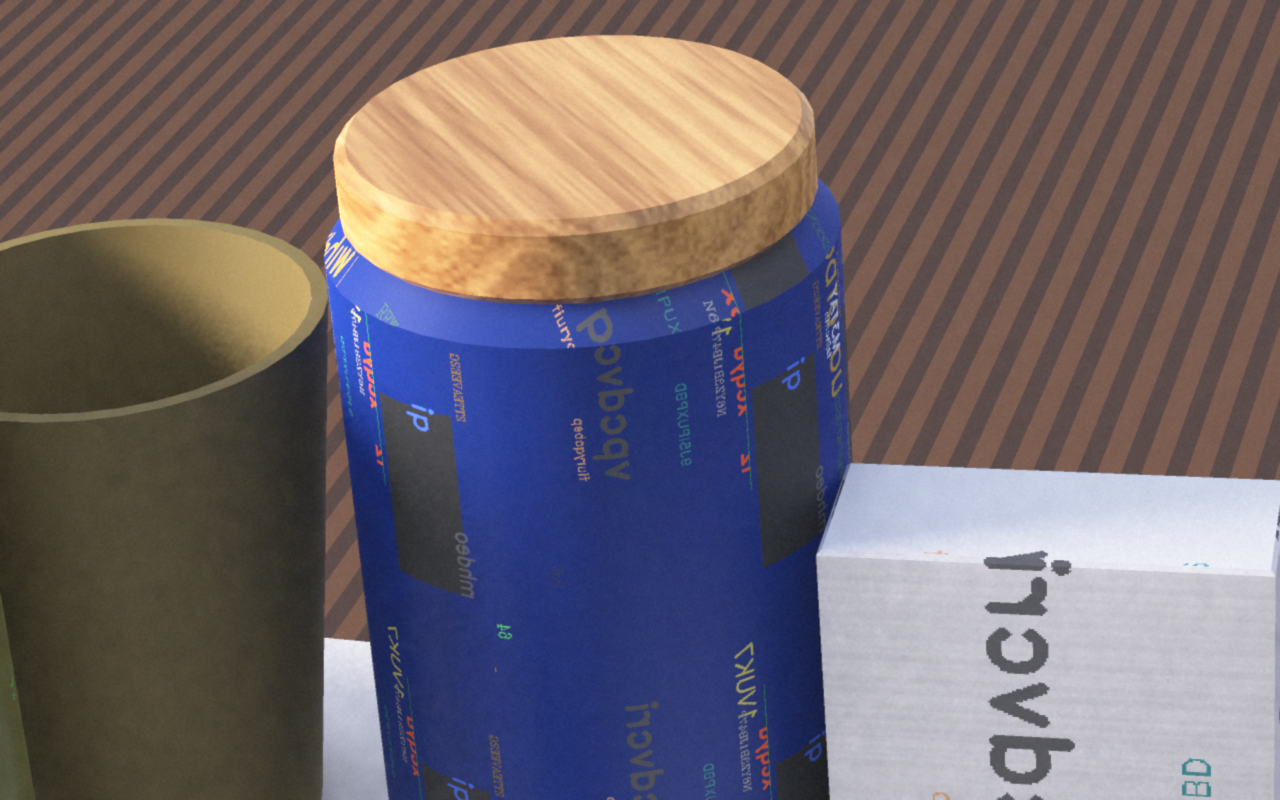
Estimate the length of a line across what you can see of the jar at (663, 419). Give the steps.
Real size ≈ 8.5 cm
Opposite edges: (345, 436), (849, 410)
Size in pixels = √((849 - 345)² + (436 - 410)²) = 505 px
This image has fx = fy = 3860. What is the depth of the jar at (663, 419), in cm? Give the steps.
Depth = focal length · real size / size in pixels = 3860 · 8.5 / 505 = 65.0 cm
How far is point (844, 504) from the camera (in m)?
0.64
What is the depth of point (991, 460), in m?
2.17
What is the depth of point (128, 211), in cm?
255.3
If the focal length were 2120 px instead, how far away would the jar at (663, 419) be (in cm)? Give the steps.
Depth = focal length · real size / size in pixels = 2120 · 8.5 / 505 = 35.7 cm
